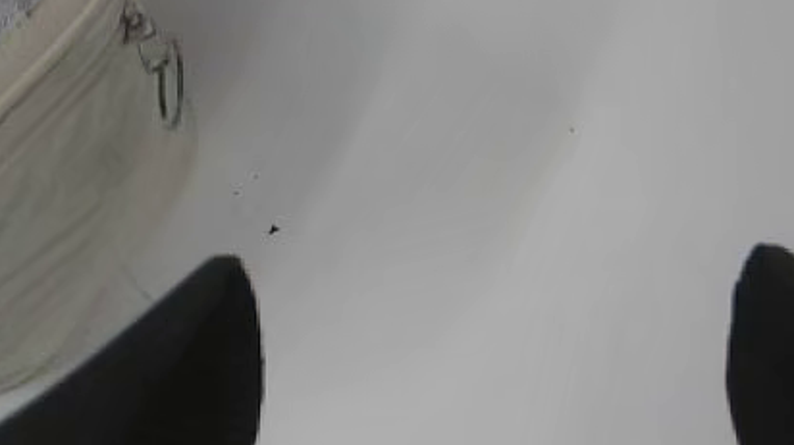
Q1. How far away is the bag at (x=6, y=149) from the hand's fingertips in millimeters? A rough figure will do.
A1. 164 millimeters

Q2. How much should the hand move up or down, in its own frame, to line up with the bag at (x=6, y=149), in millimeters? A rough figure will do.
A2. down: 26 millimeters

